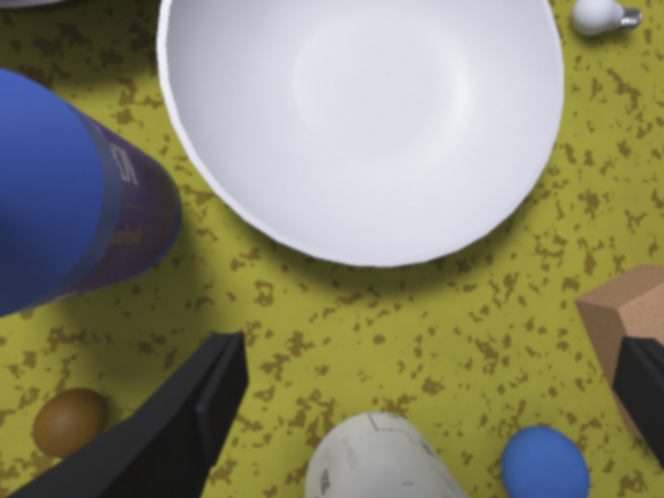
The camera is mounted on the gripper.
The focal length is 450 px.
Query: What left-right and up-down translation of the end effector aligns it with the bowl near (360, 63), leaving depth alone? Use a full sentence.
Result: The gripper is lined up with the bowl near (360, 63) once it moves 2.7 centimeters left and 5.9 centimeters up.
Query: Forward distance along the gripper's axis, fingertips to the bulb? Use a full sentence.
Result: Projected onto the approach axis, the distance from the fingertips to the bulb comes to 19.6 centimeters.
Query: gripper pushed 2.9 centimeters where it points... still short of the ball near (544, 474)?
Result: Yes
Query: Measure the sideways offset of the ball near (69, 422) from the jaws. Use a full sentence.
Result: The side offset from the fingertips to the ball near (69, 422) works out to 13.8 centimeters left.
Query: Horizontal and vertical move so the jaws point at the ball near (544, 474)? Use a full sentence.
Result: The horizontal and vertical correction to target the ball near (544, 474) is 6.3 centimeters right and 12.2 centimeters down.
Query: Which way and how far, on each of its three axes, should the hand travel to reach the bottle? Use a full sentence.
Result: In the end effector's own frame, reaching the bottle takes a move of 9.3 centimeters left, 3.9 centimeters up and 0.5 centimeters forward.
Query: In the gripper's own frame, what's the up/down move from the current aim to the ball near (69, 422)? Use a full sentence.
Result: Measured in the wrist cam image, the ball near (69, 422)'s vertical distance from the end effector's aim line is 7.3 centimeters down.
Query: how far left-right is the bulb relative to the hand
Use a full sentence.
Result: The left/right displacement of the bulb relative to the tool tip is 11.4 centimeters right.
